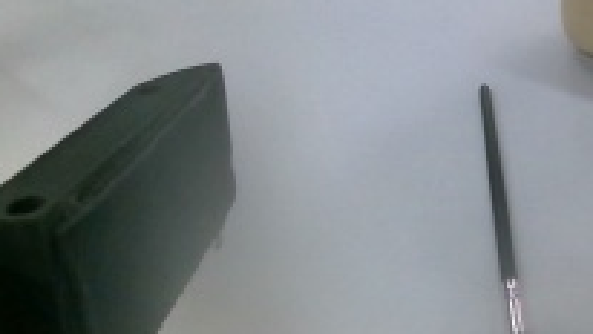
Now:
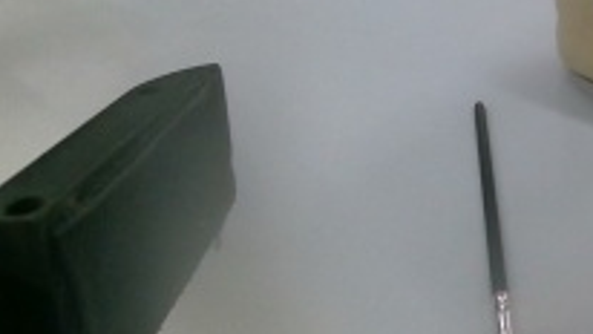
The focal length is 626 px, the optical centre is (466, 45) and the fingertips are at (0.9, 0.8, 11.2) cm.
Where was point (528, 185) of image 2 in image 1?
[536, 168]
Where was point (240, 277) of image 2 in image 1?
[241, 275]
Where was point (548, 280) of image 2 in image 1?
[559, 266]
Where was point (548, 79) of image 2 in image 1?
[554, 58]
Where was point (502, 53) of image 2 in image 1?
[507, 34]
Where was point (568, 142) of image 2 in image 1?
[577, 122]
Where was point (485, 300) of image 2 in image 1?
[494, 289]
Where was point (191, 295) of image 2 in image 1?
[192, 294]
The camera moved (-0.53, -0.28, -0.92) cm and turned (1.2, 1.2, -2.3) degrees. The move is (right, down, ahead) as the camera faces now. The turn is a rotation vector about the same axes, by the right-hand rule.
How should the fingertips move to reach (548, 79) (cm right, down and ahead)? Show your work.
Match in image 1: (554, 58)
Lens distortion: small
Corrected for the turn = (554, 58) rotated by (-1.2, -1.2, 2.3) degrees = (540, 74)
Parallax in x = 540 − 548 = -8 px, too small to triangulate
Estimated depth ≈ 33.2 cm
Right of the camera = (x − centre x) × depth ÷ focal length = (548 − 466) × 33.2 ÷ 626 = 4.3 cm
Down from the camera = (y − centre y) × depth ÷ focal length = (79 − 45) × 33.2 ÷ 626 = 1.8 cm
Offset = (right, down, depth) − fingertips = (4.3, 1.8, 33.2) − (0.9, 0.8, 11.2) = (3.4, 1.0, 22.0) cm
Between the fingers? no
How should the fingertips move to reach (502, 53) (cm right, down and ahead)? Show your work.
Match in image 1: (507, 34)
Lens distortion: small
Corrected for the turn = (507, 34) rotated by (-1.2, -1.2, 2.3) degrees = (494, 49)
Parallax in x = 494 − 502 = -8 px, too small to triangulate
Estimated depth ≈ 35.7 cm
Right of the camera = (x − centre x) × depth ÷ focal length = (502 − 466) × 35.7 ÷ 626 = 2.1 cm
Down from the camera = (y − centre y) × depth ÷ focal length = (53 − 45) × 35.7 ÷ 626 = 0.5 cm
Offset = (right, down, depth) − fingertips = (2.1, 0.5, 35.7) − (0.9, 0.8, 11.2) = (1.2, -0.3, 24.5) cm
Between the fingers? no
